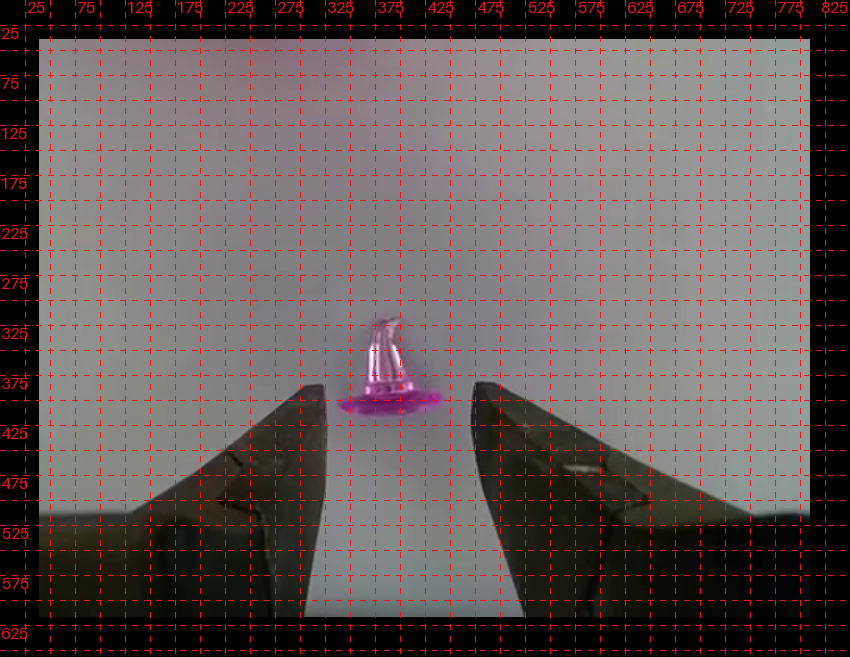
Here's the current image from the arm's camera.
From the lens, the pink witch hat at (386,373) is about 126mm away.
